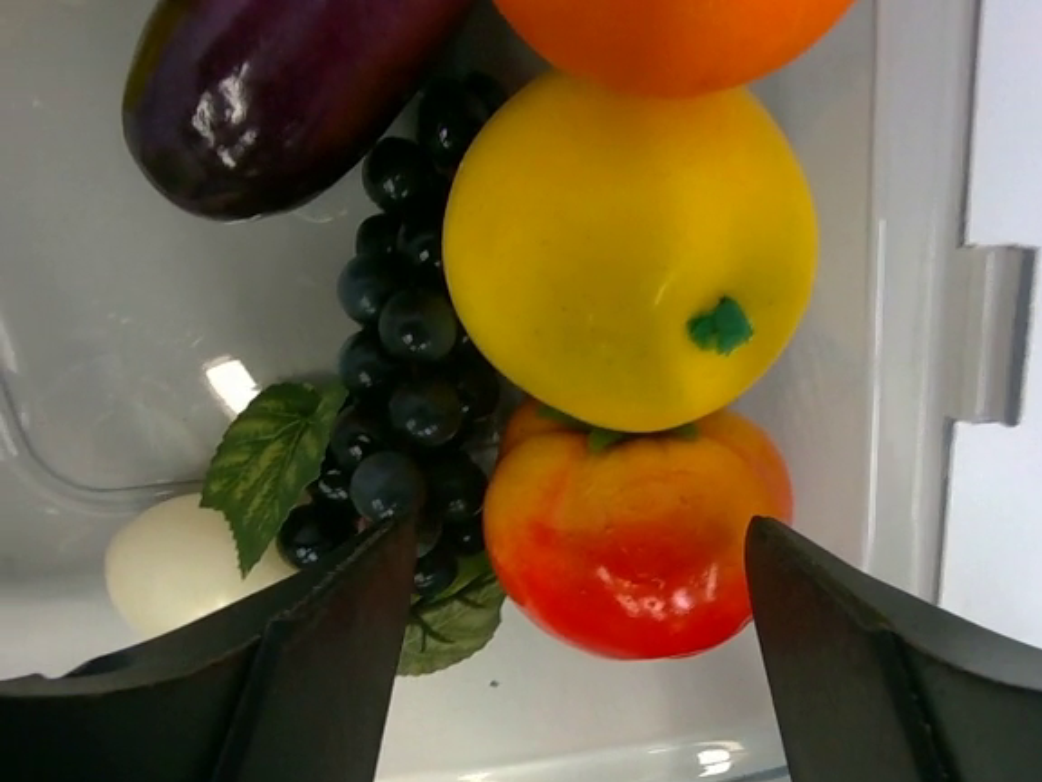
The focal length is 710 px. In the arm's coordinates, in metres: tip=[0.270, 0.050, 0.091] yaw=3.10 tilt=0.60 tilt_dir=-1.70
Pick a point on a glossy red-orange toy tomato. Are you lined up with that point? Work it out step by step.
Glossy red-orange toy tomato: pixel (612, 542)
Spot straight below the gripper: (575, 512)
Error right in the picture ≈ 0.008 m
Error up in the picture ≈ -0.006 m
Picture right, in the arm's axes = (cos(yaw), sin(yaw)) = (cos(3.10), sin(3.10)) = (-0.999, 0.042)
Picture up, in the arm's axes = (-sin(yaw), cos(yaw)) = (-0.042, -0.999)
Move = error right · picture right + error up · picture up = 0.008 · (-0.999, 0.042) + (-0.006) · (-0.042, -0.999) = (-0.008, 0.006) m
Goal = tip + move = (0.270, 0.050) + (-0.008, 0.006) = (0.262, 0.056) m
Distance to move = √((-0.008)² + 0.006²) = 0.010 m
Lined up (within 0.02 m)? 0.010 < 0.02, so yes
